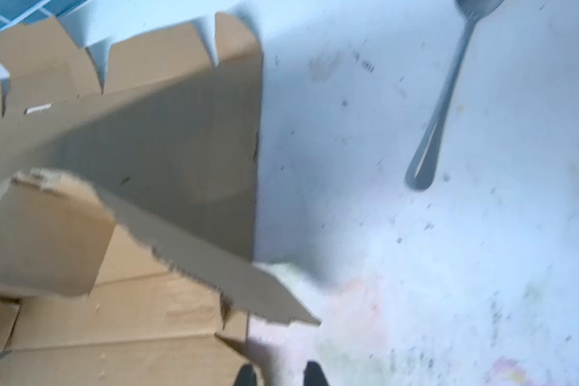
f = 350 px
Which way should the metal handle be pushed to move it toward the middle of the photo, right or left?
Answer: left
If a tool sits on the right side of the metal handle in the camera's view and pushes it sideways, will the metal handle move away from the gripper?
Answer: no
